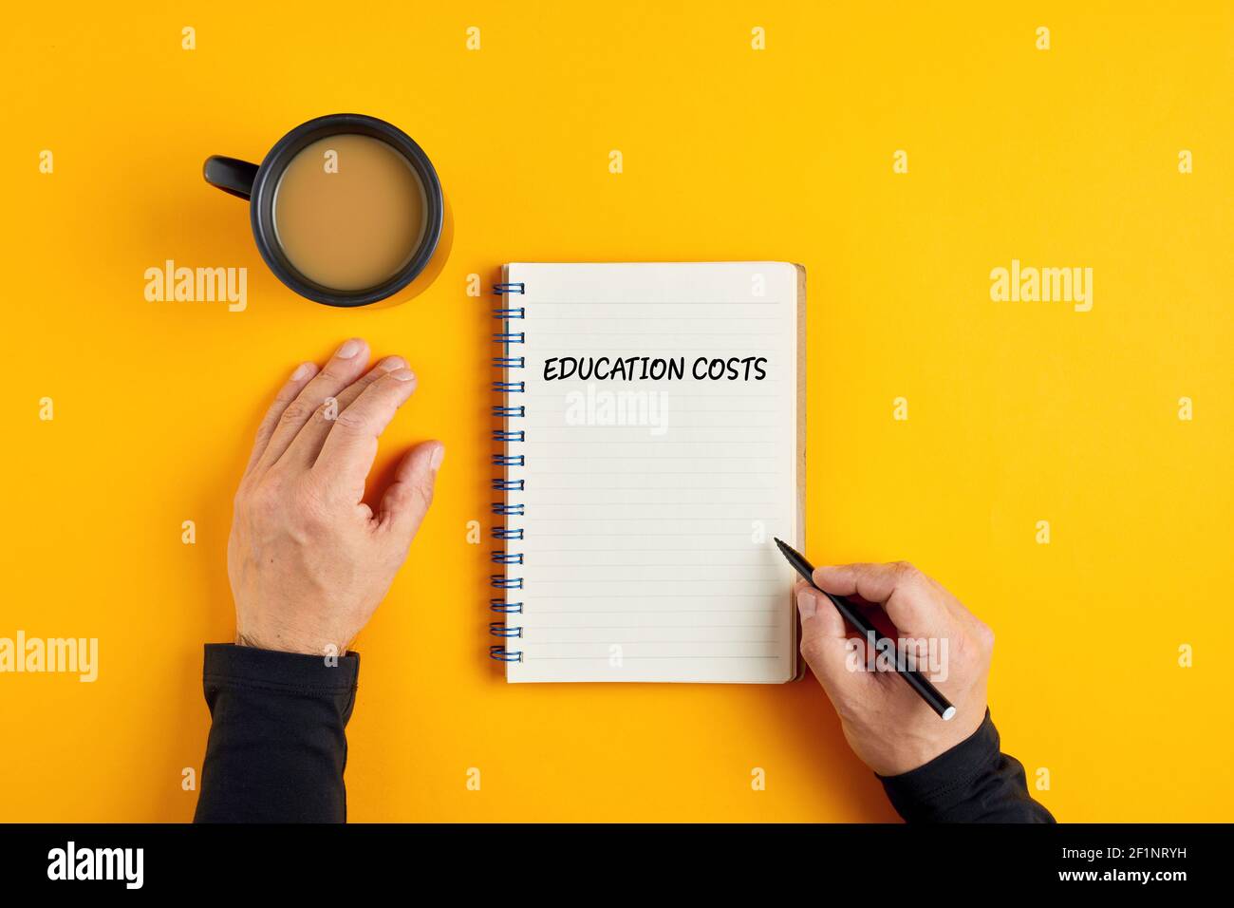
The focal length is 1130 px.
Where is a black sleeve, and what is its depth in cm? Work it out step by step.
Pixel: (275, 736)
Endpoints: (266, 822), (284, 652)
Size in pixels = √((284 - 266)² + (822 - 652)²) = 171 px
Physical size ≈ 8.1 cm
Distance = focal length · physical size / size in pixels = 1130 · 8.1 / 171 = 53.5 cm
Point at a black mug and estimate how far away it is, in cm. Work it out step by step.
Pixel: (270, 180)
Endpoints: (202, 168), (439, 233)
Size in pixels = √((439 - 202)² + (233 - 168)²) = 246 px
Physical size ≈ 11.4 cm
Distance = focal length · physical size / size in pixels = 1130 · 11.4 / 246 = 52.4 cm
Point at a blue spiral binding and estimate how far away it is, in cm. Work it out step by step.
Pixel: (500, 480)
Endpoints: (504, 661), (511, 283)
Size in pixels = √((511 - 504)² + (661 - 283)²) = 378 px
Physical size ≈ 19.5 cm
Distance = focal length · physical size / size in pixels = 1130 · 19.5 / 378 = 58.3 cm
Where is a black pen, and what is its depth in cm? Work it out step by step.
Pixel: (871, 635)
Endpoints: (776, 540), (953, 715)
Size in pixels = √((953 - 776)² + (715 - 540)²) = 249 px
Physical size ≈ 12.2 cm
Distance = focal length · physical size / size in pixels = 1130 · 12.2 / 249 = 55.4 cm
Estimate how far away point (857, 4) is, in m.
0.593
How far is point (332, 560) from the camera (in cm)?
55.4
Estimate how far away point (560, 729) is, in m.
0.596
